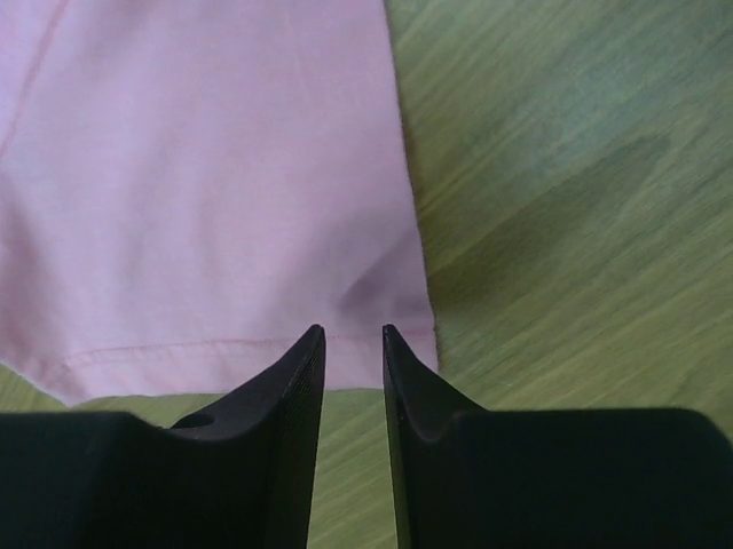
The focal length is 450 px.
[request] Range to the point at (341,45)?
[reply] 12.3 cm
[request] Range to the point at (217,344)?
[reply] 17.8 cm
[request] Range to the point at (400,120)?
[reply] 12.9 cm
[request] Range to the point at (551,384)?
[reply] 16.1 cm
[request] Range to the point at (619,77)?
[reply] 11.6 cm
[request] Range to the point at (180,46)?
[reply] 13.1 cm
